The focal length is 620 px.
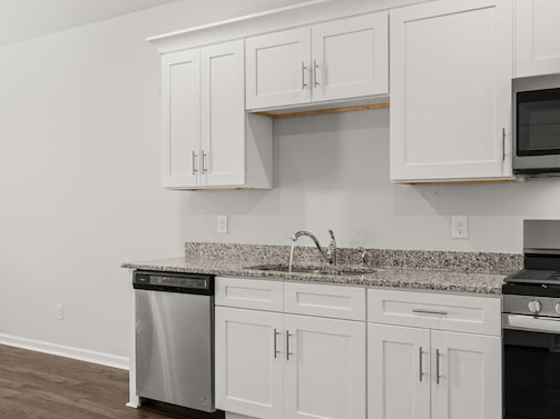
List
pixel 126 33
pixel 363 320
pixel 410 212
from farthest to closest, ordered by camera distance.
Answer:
1. pixel 126 33
2. pixel 410 212
3. pixel 363 320

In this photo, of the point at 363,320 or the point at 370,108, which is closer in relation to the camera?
the point at 363,320

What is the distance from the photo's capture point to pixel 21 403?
371 centimetres

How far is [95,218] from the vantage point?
4723mm

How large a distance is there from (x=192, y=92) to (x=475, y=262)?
1911mm

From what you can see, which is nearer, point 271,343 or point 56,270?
point 271,343

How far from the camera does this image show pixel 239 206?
13.1ft

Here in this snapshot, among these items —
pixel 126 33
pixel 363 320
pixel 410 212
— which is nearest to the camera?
pixel 363 320

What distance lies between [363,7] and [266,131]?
0.98m

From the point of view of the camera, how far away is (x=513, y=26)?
108 inches

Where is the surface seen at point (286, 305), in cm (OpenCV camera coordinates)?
(3, 48, 309)

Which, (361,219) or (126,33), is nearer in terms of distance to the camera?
(361,219)

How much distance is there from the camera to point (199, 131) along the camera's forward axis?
3.72 m

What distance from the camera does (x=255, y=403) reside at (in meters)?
3.20

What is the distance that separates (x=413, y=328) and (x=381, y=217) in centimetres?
88

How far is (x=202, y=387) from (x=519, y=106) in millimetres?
2152

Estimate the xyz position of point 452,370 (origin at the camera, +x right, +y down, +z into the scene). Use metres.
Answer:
(0.74, 0.69, 2.65)

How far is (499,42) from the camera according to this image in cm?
278

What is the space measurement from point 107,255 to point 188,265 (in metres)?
1.34

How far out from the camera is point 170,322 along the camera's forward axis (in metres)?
3.47

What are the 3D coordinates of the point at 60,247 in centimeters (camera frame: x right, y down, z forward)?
(-177, 31, 495)

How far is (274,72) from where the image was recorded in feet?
11.2

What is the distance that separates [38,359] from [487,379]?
3.58 meters
